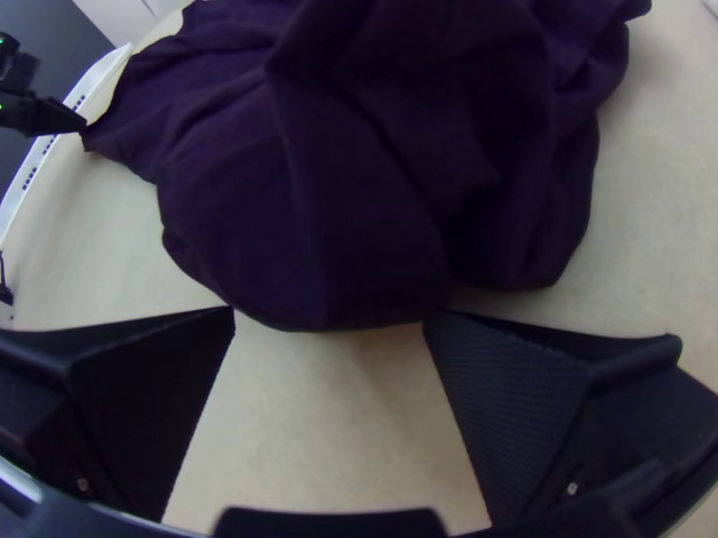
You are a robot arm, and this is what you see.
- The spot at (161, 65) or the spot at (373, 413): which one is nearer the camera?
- The spot at (373, 413).
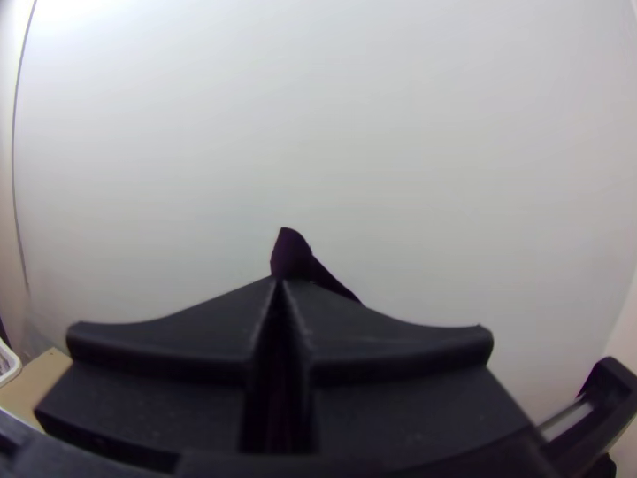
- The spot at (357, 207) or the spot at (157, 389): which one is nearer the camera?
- The spot at (157, 389).
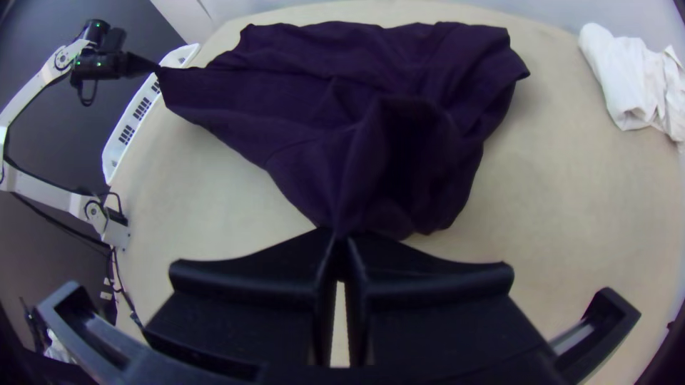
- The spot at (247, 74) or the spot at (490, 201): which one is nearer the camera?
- The spot at (490, 201).
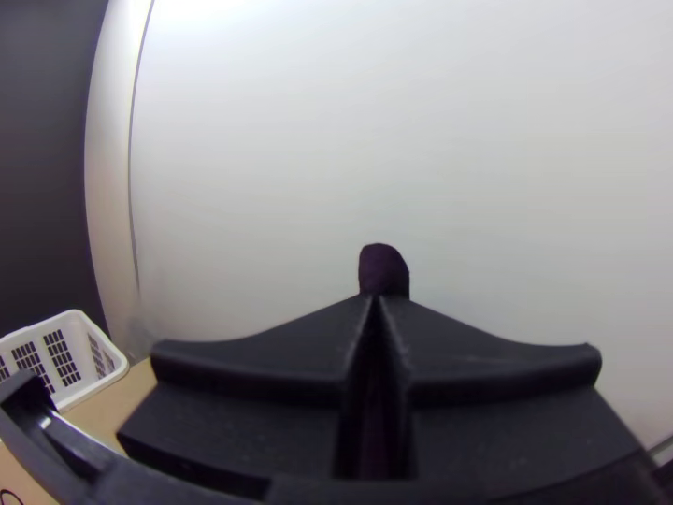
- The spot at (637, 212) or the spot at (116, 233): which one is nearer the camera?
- The spot at (637, 212).
